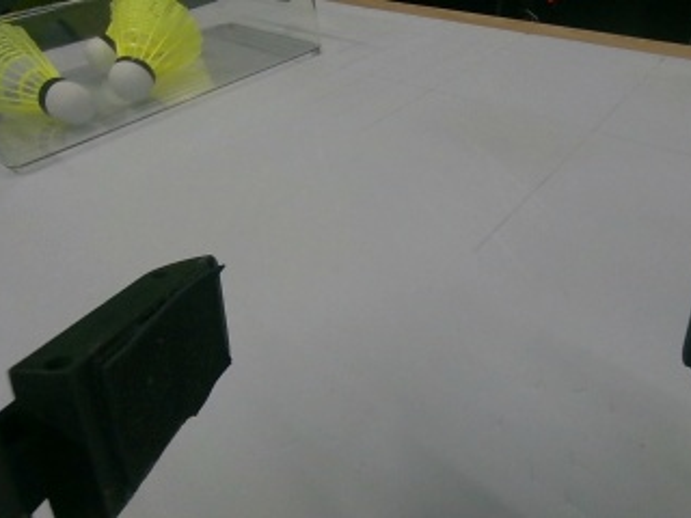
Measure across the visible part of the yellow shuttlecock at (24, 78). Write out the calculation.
Physical size ≈ 4.3 cm
Opposite edges: (20, 114), (30, 39)
Size in the image = √((30 - 20)² + (114 - 39)²) = 76 px
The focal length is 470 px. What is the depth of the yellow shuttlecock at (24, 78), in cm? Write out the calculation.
Distance from the camera = focal length · physical size / size in the image = 470 · 4.3 / 76 = 26.6 cm
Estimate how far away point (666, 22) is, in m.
1.381
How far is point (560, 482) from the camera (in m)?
0.131
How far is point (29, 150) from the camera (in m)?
0.281
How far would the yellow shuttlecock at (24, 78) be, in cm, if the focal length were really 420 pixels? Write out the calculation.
Distance from the camera = focal length · physical size / size in the image = 420 · 4.3 / 76 = 23.8 cm
